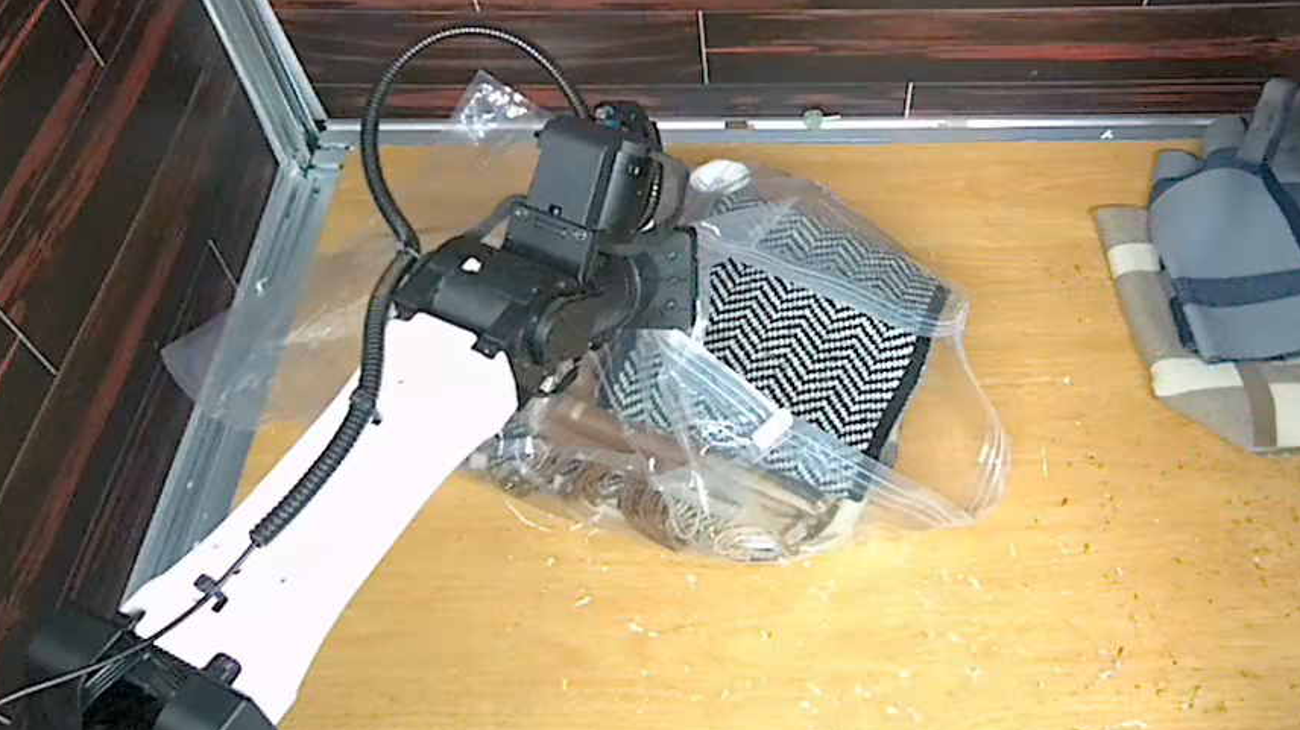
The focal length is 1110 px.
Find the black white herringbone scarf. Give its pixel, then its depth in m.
(807, 346), 0.897 m
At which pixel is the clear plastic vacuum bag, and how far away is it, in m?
(823, 389), 0.880 m
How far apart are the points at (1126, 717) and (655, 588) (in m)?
0.38
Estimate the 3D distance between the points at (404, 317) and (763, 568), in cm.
47.3
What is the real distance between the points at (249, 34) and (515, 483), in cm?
55.0
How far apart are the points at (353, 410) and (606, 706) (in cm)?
46.2
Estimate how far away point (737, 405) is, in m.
0.79
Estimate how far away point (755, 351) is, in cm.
89.5
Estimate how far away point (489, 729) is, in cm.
84.2
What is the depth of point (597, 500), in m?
0.92
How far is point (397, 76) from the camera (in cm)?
67.9
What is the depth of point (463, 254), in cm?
56.4
